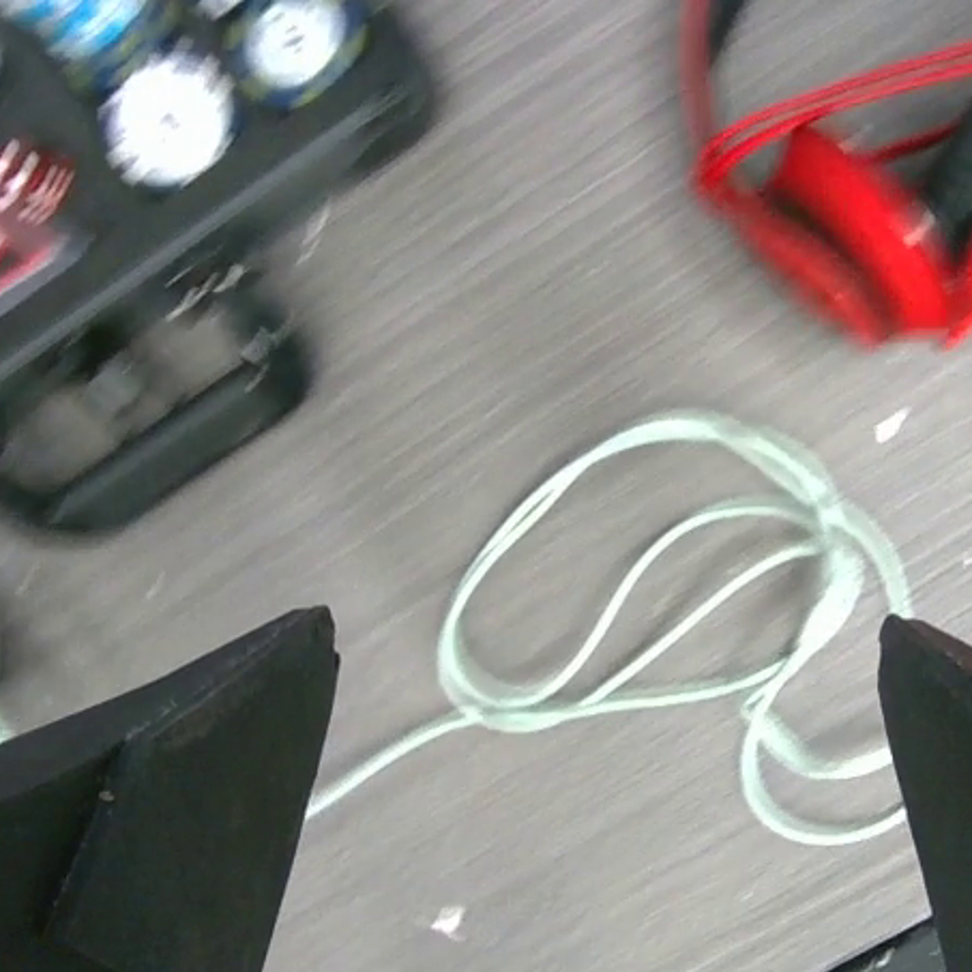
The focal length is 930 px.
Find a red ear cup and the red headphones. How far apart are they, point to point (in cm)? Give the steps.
Red ear cup: pixel (831, 183), depth: about 28.5 cm
Red headphones: pixel (906, 258), depth: about 28.3 cm
Gap in the image plane: about 3.3 cm
Depth gap = 28.5 - 28.3 = 0.2 cm
Total distance = sqrt(gap in the image plane^2 + depth gap^2) = sqrt(3.3^2 + 0.2^2) = 3.3 cm
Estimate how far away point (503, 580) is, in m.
0.381
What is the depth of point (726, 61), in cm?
35.5
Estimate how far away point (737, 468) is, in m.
0.373
